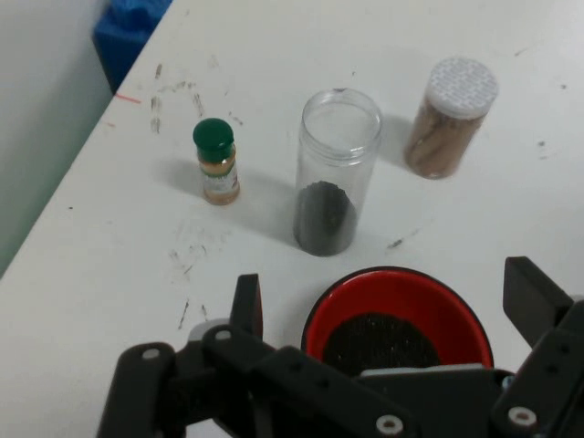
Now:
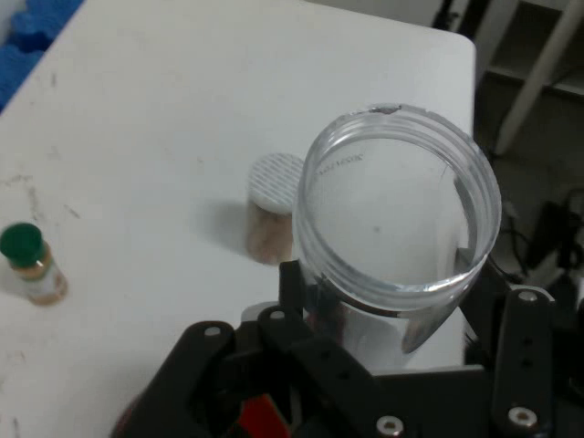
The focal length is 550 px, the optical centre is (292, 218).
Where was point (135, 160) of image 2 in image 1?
[291, 71]
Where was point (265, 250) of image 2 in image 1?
[429, 162]
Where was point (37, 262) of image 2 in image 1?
[224, 160]
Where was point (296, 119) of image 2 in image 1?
[449, 33]
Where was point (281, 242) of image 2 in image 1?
[451, 153]
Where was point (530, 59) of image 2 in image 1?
out of view
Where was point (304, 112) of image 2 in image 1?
[457, 26]
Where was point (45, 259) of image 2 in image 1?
[230, 158]
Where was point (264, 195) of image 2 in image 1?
[445, 98]
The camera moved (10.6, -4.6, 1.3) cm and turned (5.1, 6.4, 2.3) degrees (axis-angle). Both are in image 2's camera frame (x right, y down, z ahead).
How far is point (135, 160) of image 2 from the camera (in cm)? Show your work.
In image 1: (291, 71)
Lens distortion: small
Corrected for the turn = (291, 71) rotated by (-5.1, -6.4, -2.3) degrees = (225, 123)
Parallax in x = 225 - 135 = 90 px
Pixels from centre = 225 - 292 = -67 px
Depth = (focal length * move right - pixels from centre * move ahead) / parallax = (550 * 10.6 - (-67) * 1.3) / 90 = (5830 - (-87.1)) / 90 = 5917.1 / 90 = 65.7 cm
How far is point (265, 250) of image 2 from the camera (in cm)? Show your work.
In image 1: (429, 162)
Lens distortion: small
Corrected for the turn = (429, 162) rotated by (-5.1, -6.4, -2.3) degrees = (363, 208)
Parallax in x = 363 - 265 = 98 px
Pixels from centre = 363 - 292 = 71 px
Depth = (focal length * move right - pixels from centre * move ahead) / parallax = (550 * 10.6 - 71 * 1.3) / 98 = (5830 - 92.3) / 98 = 5737.7 / 98 = 58.5 cm
